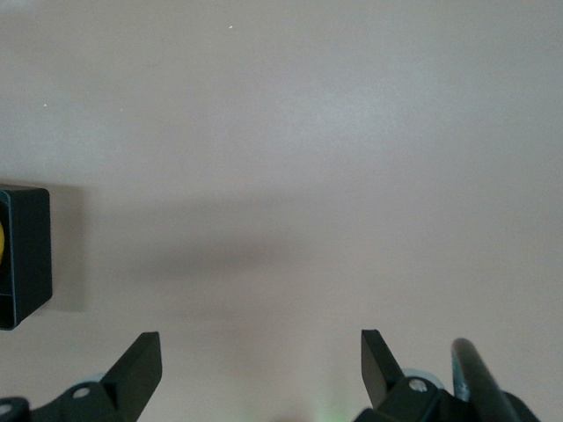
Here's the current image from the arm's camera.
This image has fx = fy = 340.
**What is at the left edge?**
It is a dark, box-like object, only partly in view.

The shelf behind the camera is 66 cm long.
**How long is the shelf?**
The shelf is 66 cm long.

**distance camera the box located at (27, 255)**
about 0.583 m

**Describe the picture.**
A robot gripper's black fingers are at the bottom edge over a plain, pale grey surface, with a dark box-like object holding something yellow partly in view at the left.

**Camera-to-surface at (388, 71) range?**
about 0.579 m

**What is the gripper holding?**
The gripper doesn't appear to be holding anything.

